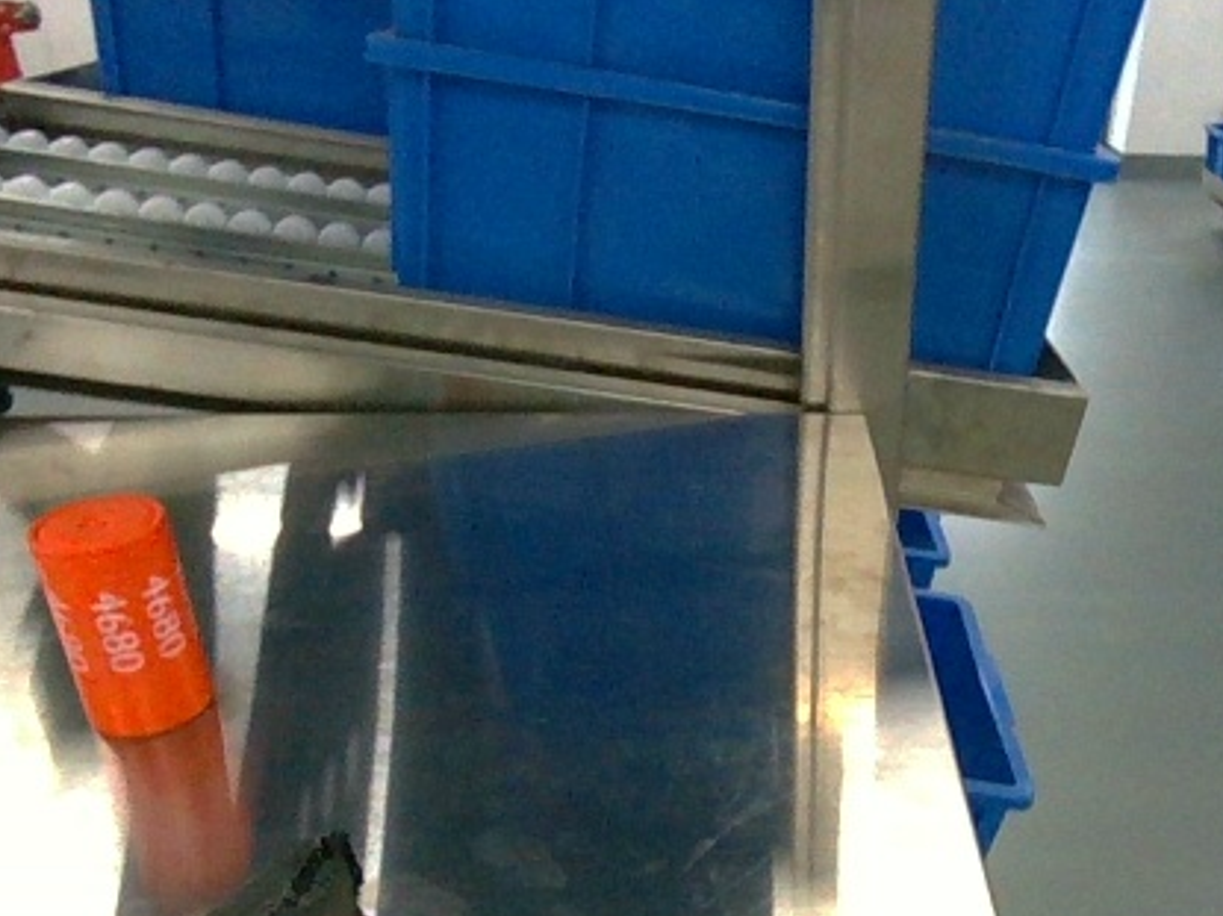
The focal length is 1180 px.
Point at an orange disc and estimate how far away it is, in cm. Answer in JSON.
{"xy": [101, 549], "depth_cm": 41.5}
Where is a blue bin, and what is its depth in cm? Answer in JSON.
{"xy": [246, 16], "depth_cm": 114.2}
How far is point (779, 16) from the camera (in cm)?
71.6
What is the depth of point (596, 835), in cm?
40.8
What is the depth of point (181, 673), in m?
0.451
